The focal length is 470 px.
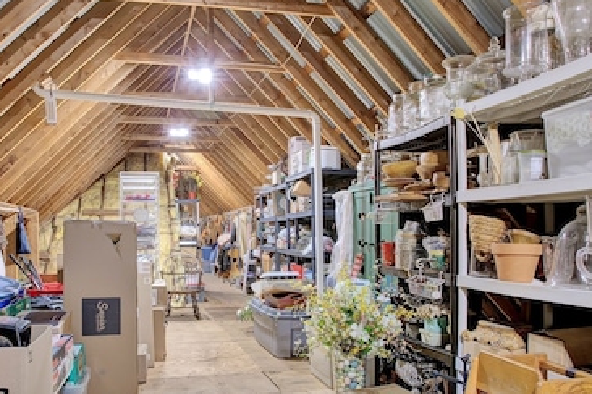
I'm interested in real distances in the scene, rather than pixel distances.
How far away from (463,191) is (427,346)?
1.00 meters

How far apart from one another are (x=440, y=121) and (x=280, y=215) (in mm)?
4271

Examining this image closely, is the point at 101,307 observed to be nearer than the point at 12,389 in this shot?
No

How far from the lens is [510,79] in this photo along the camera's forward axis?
9.49ft

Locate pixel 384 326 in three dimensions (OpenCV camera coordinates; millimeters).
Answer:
(533, 816, 2972)

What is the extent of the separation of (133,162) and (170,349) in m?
7.49

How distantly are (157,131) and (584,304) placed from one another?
9.17 metres

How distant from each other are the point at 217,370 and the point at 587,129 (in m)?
3.38

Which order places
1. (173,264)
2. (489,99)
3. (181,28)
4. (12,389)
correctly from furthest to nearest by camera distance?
(173,264) → (181,28) → (489,99) → (12,389)

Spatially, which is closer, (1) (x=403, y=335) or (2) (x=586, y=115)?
(2) (x=586, y=115)

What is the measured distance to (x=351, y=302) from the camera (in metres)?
3.05

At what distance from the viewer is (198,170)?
12.7m

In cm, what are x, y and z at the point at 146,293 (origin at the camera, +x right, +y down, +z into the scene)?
(-145, 93, 435)

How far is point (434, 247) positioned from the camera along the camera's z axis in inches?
124

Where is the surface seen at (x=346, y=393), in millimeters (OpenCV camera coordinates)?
(321, 1289, 3062)

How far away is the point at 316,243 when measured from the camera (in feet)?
17.8

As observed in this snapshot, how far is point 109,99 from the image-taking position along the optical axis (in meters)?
4.60

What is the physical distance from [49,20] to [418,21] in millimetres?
3010

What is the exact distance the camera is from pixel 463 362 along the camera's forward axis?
2.66 metres

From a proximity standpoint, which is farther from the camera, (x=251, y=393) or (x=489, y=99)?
(x=251, y=393)

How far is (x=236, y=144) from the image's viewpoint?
30.7 ft

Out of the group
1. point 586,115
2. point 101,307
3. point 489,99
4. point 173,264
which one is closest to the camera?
point 586,115

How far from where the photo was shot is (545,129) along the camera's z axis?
237 cm
